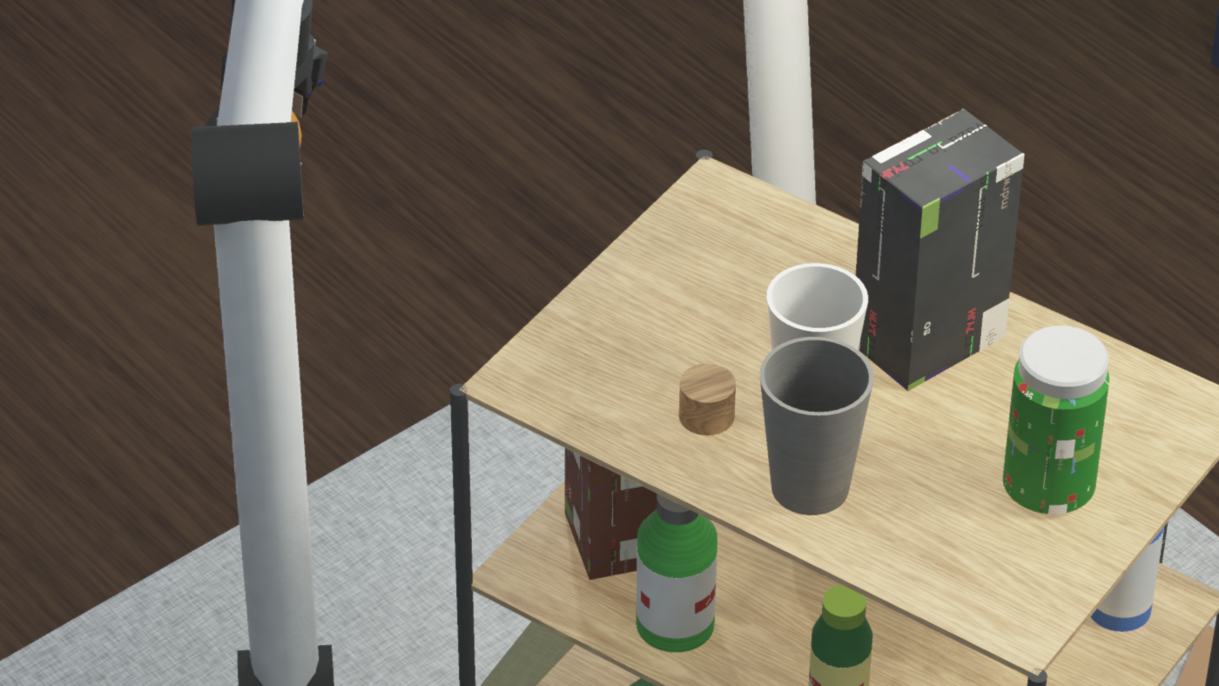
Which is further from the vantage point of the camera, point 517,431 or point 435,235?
point 435,235

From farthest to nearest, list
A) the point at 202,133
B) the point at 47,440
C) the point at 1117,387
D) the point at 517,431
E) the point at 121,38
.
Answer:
the point at 121,38, the point at 47,440, the point at 517,431, the point at 1117,387, the point at 202,133

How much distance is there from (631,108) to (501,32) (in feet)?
0.68

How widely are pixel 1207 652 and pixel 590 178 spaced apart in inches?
60.46

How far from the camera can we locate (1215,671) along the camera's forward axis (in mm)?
2833

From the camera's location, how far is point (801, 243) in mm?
2773

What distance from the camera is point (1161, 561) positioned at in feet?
9.71

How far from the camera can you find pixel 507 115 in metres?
4.48

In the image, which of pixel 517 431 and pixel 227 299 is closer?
pixel 227 299

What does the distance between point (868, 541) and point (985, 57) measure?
207.6 cm

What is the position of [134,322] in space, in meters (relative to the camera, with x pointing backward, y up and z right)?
(-4.215, 0.022, -0.519)

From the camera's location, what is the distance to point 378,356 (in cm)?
417.8

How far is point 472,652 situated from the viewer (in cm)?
283.8

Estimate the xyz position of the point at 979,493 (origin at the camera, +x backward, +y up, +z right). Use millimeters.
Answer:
(-2590, -101, 248)

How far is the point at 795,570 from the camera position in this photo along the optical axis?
2802 millimetres

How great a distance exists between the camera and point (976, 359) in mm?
2686

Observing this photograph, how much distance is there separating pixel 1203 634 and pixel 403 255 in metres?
1.49

